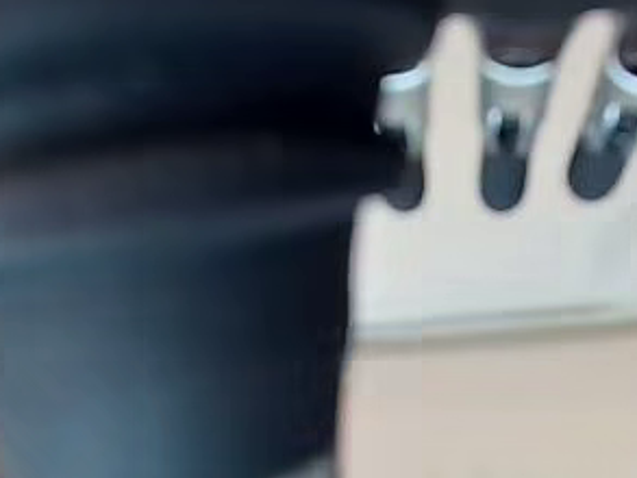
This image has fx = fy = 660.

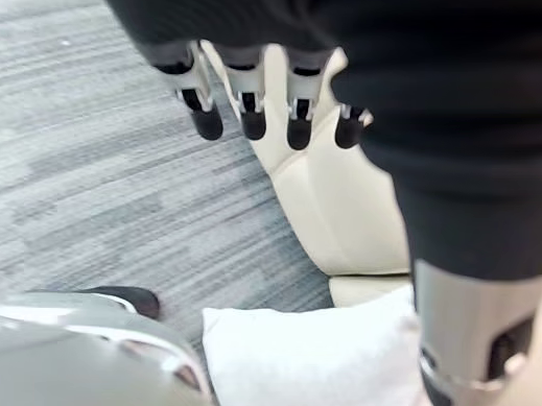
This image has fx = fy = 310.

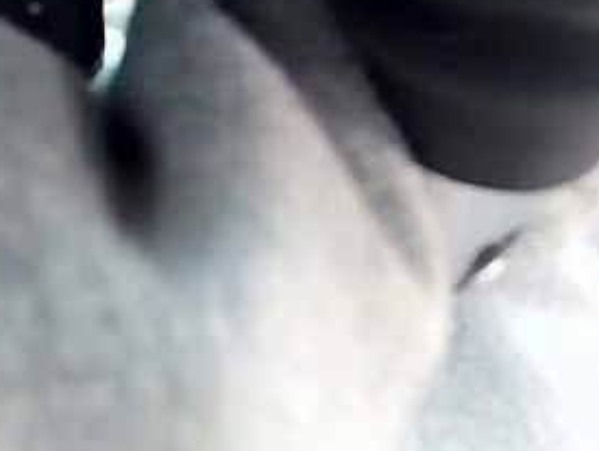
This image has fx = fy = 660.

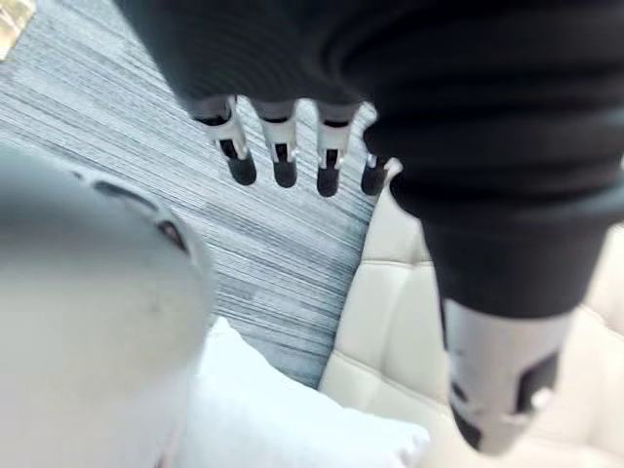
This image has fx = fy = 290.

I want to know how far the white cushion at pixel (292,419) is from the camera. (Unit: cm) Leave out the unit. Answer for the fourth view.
36.3

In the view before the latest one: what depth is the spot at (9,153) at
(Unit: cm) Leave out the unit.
5.9

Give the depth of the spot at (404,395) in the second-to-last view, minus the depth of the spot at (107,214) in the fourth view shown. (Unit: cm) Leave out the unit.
-6.9

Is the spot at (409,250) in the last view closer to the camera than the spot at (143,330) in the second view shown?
no

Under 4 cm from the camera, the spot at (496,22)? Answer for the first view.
no

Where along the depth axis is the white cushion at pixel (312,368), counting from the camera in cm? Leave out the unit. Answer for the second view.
30.9

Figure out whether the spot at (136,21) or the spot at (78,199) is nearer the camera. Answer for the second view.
spot at (136,21)

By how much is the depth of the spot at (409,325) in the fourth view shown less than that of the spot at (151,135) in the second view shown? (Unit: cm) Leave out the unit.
14.2

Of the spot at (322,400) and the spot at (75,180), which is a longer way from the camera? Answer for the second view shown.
spot at (75,180)

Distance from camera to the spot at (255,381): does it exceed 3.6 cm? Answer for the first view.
yes

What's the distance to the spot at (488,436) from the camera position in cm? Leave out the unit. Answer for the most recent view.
7.6

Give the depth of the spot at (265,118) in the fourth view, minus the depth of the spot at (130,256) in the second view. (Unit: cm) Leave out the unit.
-40.7

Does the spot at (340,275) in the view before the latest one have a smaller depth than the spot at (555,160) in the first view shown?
yes

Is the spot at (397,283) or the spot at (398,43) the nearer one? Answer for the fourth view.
spot at (398,43)

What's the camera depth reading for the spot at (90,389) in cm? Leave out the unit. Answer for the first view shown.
5.3

